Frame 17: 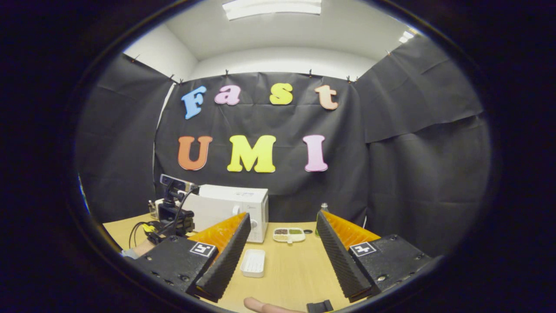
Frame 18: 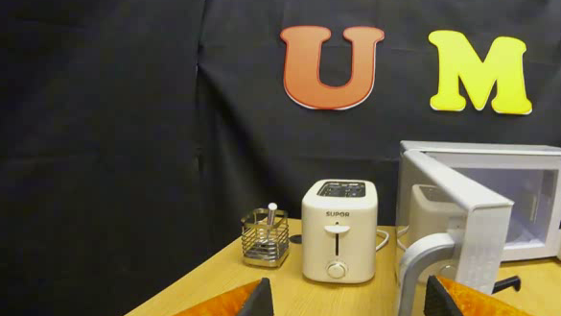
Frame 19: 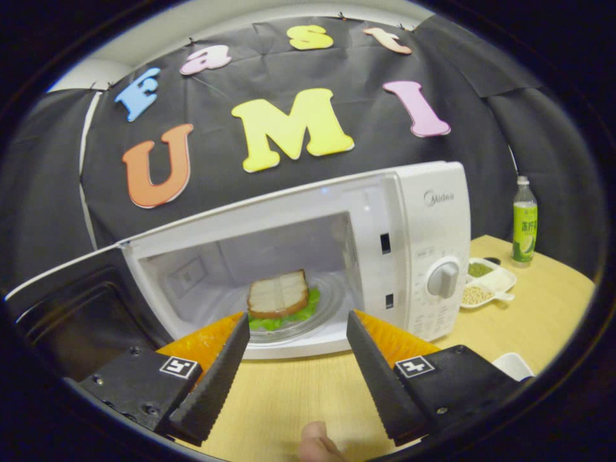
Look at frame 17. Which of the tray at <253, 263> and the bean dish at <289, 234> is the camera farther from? The bean dish
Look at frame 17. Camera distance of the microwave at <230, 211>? 52.0 centimeters
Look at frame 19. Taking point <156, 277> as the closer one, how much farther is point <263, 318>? 10.3 centimeters
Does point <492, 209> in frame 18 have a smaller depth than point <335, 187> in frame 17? Yes
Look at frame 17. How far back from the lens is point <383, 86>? 67.8 centimeters
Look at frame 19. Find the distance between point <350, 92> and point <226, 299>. 78.2 centimeters
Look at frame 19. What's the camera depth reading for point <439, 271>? 17.3 centimeters
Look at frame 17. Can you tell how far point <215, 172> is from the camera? 96.4 centimeters
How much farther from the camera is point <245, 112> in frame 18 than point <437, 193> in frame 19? 81.4 centimeters
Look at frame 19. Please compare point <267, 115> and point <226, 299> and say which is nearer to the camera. Point <226, 299>
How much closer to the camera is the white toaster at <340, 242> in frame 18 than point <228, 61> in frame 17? 82.6 centimeters
